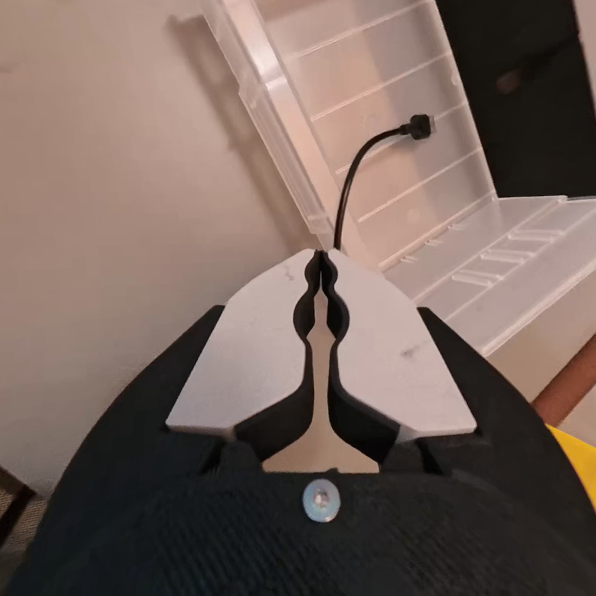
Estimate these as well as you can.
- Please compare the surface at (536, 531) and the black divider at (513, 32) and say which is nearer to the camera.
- the surface at (536, 531)
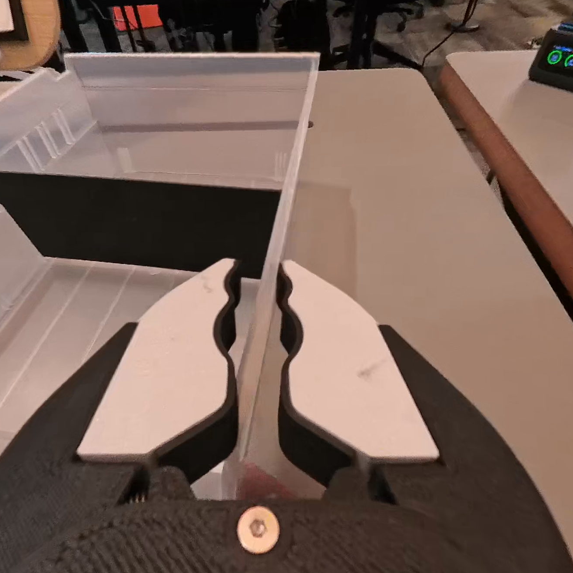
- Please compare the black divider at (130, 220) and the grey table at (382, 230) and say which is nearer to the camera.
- the black divider
